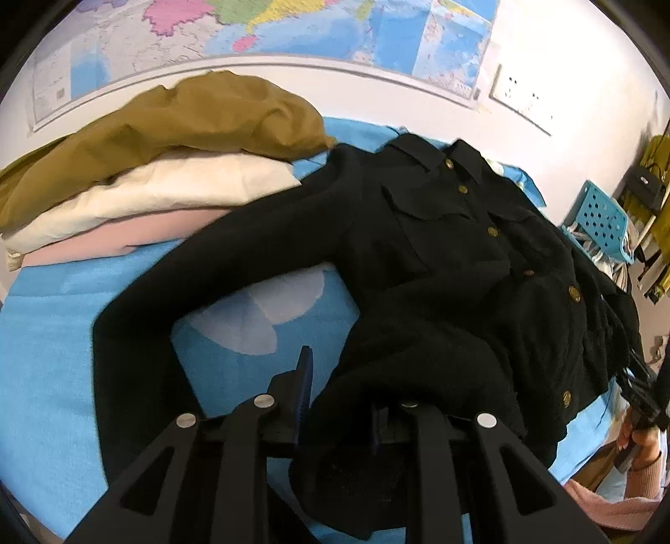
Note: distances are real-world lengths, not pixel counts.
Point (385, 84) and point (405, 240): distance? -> 32.3 centimeters
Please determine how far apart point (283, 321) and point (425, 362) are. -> 11.4 centimeters
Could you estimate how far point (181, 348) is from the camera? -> 15.6 centimeters
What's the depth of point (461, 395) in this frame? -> 8.4 centimeters
